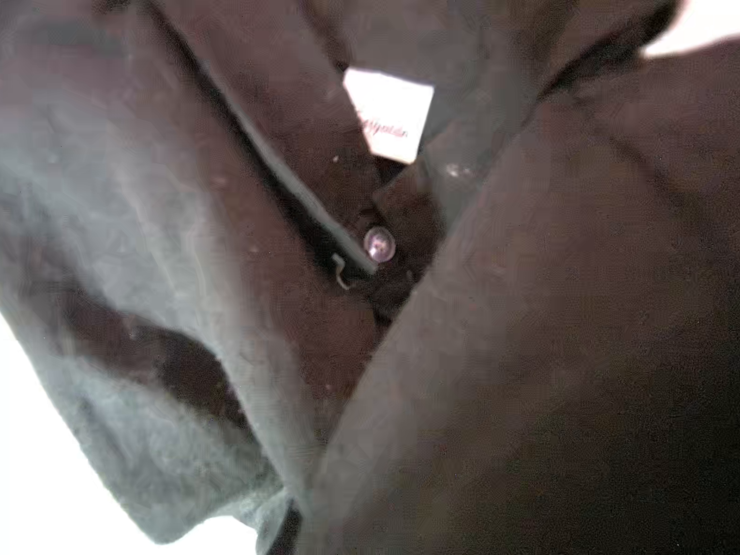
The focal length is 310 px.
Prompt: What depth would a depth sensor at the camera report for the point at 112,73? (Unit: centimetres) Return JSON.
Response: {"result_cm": 8.7}

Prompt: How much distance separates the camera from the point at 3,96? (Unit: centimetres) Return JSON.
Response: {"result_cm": 8.9}

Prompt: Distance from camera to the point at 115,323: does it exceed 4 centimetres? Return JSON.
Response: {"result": true}

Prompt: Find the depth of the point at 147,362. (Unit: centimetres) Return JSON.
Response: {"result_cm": 9.3}

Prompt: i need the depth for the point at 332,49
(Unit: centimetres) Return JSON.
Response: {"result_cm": 10.5}

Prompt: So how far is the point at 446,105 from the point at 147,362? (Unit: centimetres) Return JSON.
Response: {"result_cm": 12.3}

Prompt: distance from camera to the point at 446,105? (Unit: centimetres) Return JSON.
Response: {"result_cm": 10.5}

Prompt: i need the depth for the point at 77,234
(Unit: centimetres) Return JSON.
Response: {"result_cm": 9.4}

